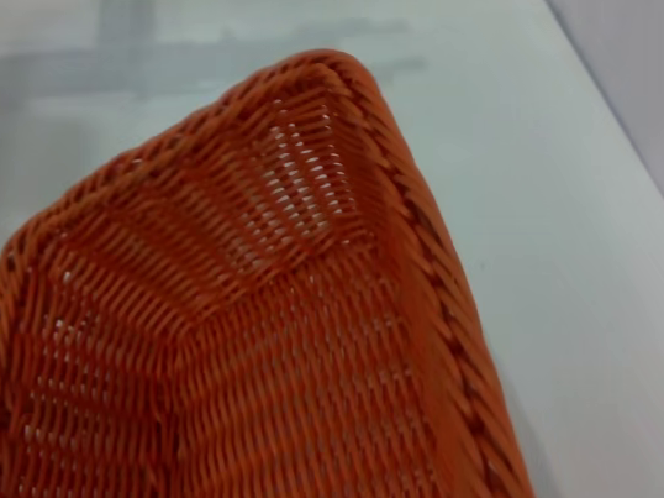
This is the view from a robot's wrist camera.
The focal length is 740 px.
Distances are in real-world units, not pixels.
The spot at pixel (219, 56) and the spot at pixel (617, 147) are 30.0cm apart.
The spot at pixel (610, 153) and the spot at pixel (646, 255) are 8.4cm apart.
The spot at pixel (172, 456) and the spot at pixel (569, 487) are 19.2cm apart.
